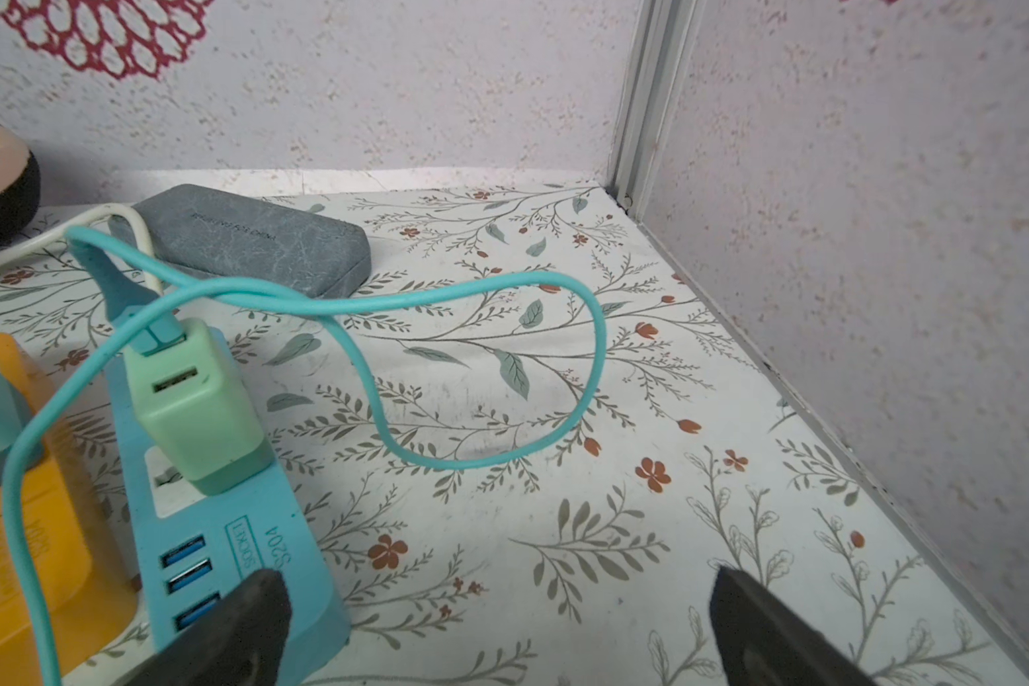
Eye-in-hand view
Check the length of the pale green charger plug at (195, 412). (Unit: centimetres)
5.2 cm.
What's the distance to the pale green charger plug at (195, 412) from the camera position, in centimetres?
14.2 cm.
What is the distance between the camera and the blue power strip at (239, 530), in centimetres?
16.0 cm.
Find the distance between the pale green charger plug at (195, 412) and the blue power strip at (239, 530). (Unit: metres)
0.046 m.
